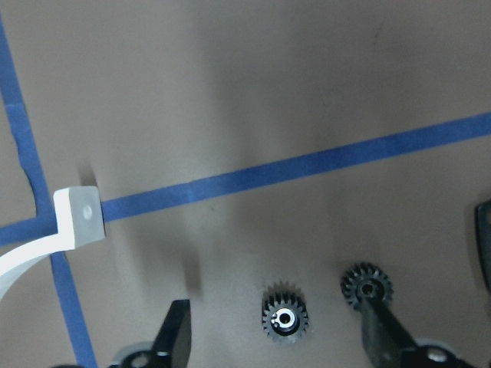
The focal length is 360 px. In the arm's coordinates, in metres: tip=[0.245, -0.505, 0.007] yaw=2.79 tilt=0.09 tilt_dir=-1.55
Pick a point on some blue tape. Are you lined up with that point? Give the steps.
Blue tape: pixel (379, 149)
Where the gripper would land: (274, 307)
Offset right in the image ≈ 0.049 m
Offset up in the image ≈ 0.073 m
Image right, in the arm's axes = (cos(yaw), sin(yaw)) = (cos(2.79), sin(2.79)) = (-0.939, 0.344)
Image up, in the arm's axes = (-sin(yaw), cos(yaw)) = (-0.344, -0.939)
Move = offset right × image right + offset up × image up = 0.049 × (-0.939, 0.344) + 0.073 × (-0.344, -0.939) = (-0.071, -0.052) m
Target = tip + move = (0.245, -0.505) + (-0.071, -0.052) = (0.174, -0.557) m
Length of the move = √((-0.071)² + (-0.052)²) = 0.088 m
Lined up (within 0.02 m)? 0.088 ≥ 0.02, so no
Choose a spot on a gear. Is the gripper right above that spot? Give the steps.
Gear: pixel (364, 281)
Where the gripper would land: (274, 307)
Offset right in the image ≈ 0.041 m
Offset up in the image ≈ 0.012 m
Image right, in the arm's axes = (cos(yaw), sin(yaw)) = (cos(2.79), sin(2.79)) = (-0.939, 0.344)
Image up, in the arm's axes = (-sin(yaw), cos(yaw)) = (-0.344, -0.939)
Move = offset right × image right + offset up × image up = 0.041 × (-0.939, 0.344) + 0.012 × (-0.344, -0.939) = (-0.043, 0.003) m
Target = tip + move = (0.245, -0.505) + (-0.043, 0.003) = (0.202, -0.502) m
Length of the move = √((-0.043)² + 0.003²) = 0.043 m
Lined up (within 0.02 m)? 0.043 ≥ 0.02, so no
